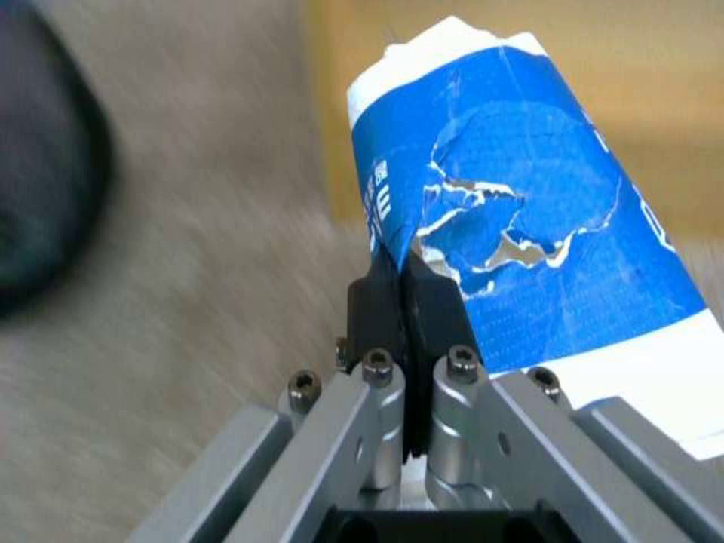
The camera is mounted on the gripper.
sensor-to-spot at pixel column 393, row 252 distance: 13.8cm
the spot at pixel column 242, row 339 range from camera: 29.1cm
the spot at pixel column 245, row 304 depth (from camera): 30.7cm
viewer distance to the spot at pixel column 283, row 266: 32.3cm
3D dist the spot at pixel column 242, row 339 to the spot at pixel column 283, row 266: 6.0cm
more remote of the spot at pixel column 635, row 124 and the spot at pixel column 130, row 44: the spot at pixel column 130, row 44
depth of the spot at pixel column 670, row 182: 24.5cm
